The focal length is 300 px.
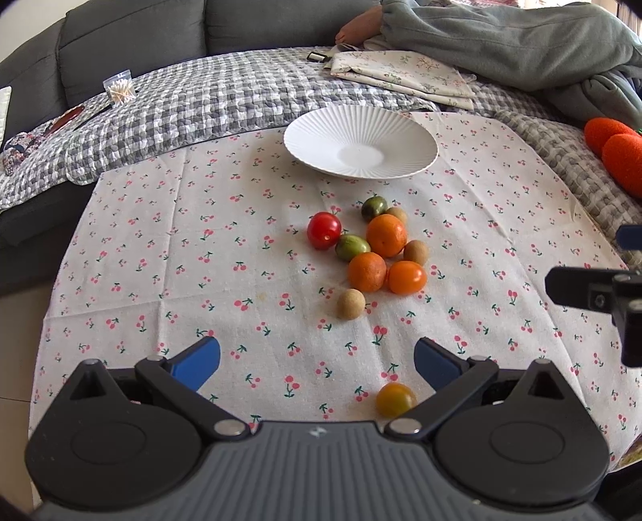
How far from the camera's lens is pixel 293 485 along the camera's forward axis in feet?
0.144

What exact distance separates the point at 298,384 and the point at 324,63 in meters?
0.704

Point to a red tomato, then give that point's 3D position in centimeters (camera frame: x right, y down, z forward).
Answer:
[324, 231], at (0.7, -3.8, 29.7)

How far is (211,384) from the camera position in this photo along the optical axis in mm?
231

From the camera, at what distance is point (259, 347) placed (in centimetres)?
25.3

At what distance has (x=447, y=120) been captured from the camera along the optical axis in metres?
0.472

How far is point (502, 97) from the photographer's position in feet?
1.726

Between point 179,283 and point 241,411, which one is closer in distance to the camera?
point 241,411

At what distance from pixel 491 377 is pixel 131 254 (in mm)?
378

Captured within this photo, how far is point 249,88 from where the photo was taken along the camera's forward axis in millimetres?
471

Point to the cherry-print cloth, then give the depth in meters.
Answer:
[161, 249], 0.324 meters

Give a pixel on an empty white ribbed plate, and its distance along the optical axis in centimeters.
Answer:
[321, 132], 42.3 centimeters

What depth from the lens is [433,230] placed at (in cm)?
32.6

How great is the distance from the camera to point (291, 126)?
40.4cm

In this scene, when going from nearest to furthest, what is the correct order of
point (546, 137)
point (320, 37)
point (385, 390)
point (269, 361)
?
point (385, 390) < point (269, 361) < point (546, 137) < point (320, 37)

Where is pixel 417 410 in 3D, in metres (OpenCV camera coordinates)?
(0.025, 0.035, 0.065)

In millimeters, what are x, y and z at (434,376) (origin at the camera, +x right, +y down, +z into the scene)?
(49, 45, 113)

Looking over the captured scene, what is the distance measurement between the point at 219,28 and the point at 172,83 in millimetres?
356

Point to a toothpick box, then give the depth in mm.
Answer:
(120, 87), 485 mm

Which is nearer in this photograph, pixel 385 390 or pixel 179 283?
pixel 385 390

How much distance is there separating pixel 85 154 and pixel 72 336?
38.4cm
